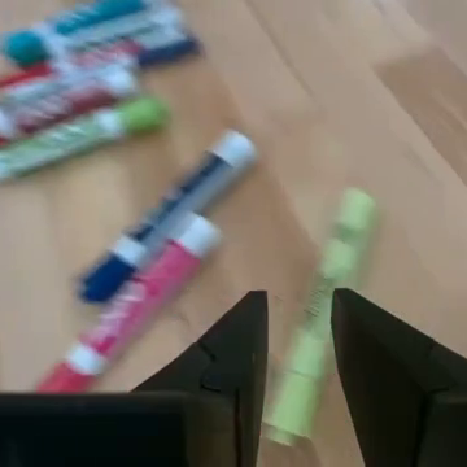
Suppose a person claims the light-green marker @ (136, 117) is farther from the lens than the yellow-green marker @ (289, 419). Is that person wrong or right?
right
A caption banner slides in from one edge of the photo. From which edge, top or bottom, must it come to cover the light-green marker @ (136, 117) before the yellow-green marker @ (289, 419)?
top
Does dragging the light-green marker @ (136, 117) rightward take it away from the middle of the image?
no
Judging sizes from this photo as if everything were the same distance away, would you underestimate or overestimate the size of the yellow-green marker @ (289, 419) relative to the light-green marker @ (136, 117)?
overestimate
